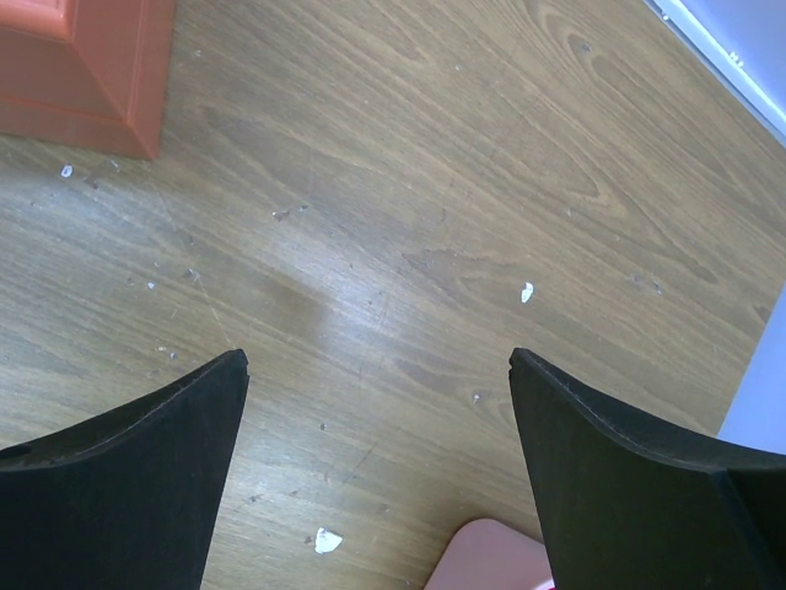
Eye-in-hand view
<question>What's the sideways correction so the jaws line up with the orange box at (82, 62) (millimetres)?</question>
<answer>Left by 70 mm</answer>
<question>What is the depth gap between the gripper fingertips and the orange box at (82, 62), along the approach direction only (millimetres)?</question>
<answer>39 mm</answer>
